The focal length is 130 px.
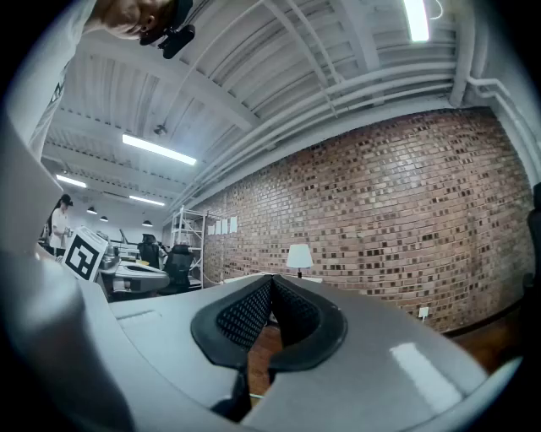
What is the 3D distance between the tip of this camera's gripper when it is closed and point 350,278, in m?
1.30

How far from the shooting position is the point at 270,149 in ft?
6.63

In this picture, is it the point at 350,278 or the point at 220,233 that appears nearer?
the point at 350,278

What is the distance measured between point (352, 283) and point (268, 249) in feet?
3.49

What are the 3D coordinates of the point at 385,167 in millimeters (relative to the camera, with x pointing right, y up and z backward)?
(1121, 450, -983)

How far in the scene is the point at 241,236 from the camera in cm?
205.2

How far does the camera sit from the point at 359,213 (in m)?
1.09

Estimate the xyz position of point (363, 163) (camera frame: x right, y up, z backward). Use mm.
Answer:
(963, 520, -1123)

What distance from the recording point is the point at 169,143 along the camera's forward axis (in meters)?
1.96

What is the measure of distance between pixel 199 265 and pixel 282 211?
2575 millimetres

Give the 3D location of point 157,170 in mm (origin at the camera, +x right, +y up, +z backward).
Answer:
(-3132, 1164, -2685)

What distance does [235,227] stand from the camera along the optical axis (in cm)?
219.2

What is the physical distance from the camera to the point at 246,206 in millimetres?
2120

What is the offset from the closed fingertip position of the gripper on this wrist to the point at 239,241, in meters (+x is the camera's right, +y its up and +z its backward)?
(-0.539, -0.436, -1.952)

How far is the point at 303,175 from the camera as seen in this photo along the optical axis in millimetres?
1554

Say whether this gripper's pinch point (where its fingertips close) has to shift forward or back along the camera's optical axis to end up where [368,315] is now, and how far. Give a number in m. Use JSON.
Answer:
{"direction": "back", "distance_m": 0.063}

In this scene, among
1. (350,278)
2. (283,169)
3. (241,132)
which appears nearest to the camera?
(350,278)

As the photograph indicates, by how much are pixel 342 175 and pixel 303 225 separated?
2.330 ft

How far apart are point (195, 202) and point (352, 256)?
4.29 meters

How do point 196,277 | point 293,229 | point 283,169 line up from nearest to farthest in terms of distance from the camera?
point 293,229 < point 283,169 < point 196,277

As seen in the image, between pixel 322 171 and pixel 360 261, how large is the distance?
1.04 metres

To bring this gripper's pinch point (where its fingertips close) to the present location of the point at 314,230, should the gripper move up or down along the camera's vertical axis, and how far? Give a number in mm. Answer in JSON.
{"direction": "down", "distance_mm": 146}

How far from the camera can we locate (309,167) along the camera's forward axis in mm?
1524

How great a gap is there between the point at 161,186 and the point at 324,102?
4.54 m

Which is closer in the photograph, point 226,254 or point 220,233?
point 226,254

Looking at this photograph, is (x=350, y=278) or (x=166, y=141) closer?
(x=350, y=278)

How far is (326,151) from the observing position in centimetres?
141.4
